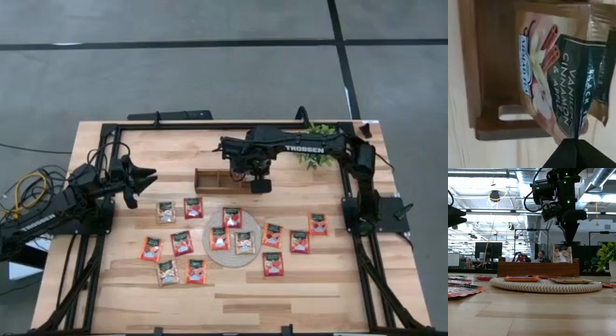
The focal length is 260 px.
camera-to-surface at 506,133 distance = 14.9cm.
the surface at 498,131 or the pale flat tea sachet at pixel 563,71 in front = The pale flat tea sachet at pixel 563,71.
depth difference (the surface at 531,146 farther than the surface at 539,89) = 9.9cm.
